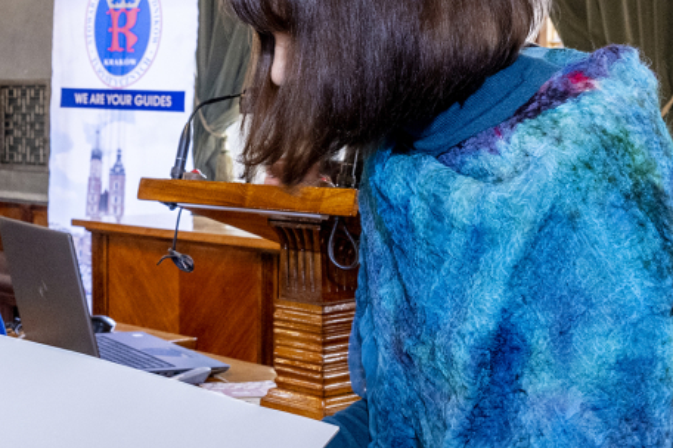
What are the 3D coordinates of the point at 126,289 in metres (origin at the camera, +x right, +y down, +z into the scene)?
(-0.85, 0.26, 4.37)

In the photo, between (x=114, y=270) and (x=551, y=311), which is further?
(x=114, y=270)

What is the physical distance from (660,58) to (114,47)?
2.71m

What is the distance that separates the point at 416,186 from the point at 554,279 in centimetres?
15

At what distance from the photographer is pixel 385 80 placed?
950 millimetres

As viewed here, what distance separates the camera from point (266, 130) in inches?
40.9

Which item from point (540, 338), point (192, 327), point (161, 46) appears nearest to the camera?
point (540, 338)

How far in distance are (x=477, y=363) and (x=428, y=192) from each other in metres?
0.15

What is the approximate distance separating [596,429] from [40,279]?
1502mm

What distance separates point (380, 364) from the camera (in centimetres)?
104

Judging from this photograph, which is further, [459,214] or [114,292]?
[114,292]

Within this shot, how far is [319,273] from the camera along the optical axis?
6.27ft

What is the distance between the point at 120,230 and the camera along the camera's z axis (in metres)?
4.25

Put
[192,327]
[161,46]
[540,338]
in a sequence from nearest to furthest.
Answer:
[540,338] → [192,327] → [161,46]

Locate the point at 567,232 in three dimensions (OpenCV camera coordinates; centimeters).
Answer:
(17, 1, 87)

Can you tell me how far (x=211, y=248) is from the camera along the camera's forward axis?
424 centimetres

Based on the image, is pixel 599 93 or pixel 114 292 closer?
pixel 599 93

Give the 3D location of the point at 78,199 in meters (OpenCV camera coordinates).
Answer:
(-1.42, -0.14, 5.95)

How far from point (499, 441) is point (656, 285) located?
0.17 m

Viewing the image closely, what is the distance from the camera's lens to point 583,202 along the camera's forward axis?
0.88 metres

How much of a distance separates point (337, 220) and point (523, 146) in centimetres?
97

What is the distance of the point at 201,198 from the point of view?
1930 mm

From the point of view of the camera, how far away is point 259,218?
6.27ft
